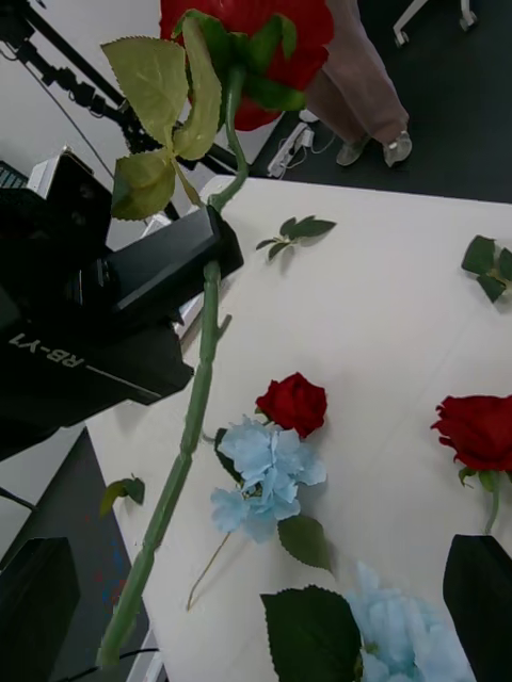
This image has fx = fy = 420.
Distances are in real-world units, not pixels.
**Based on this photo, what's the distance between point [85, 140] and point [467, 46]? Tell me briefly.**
Roughly 185.6 centimetres in a straight line.

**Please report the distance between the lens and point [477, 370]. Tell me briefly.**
It's roughly 42.7 centimetres from the lens.

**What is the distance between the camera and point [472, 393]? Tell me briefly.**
The camera is 42.1 centimetres from point [472, 393].

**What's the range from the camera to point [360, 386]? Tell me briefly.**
Close to 52.1 centimetres.

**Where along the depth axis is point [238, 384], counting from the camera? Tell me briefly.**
Roughly 69.2 centimetres from the viewpoint.

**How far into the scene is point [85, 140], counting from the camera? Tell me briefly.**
Maybe 218.2 centimetres.

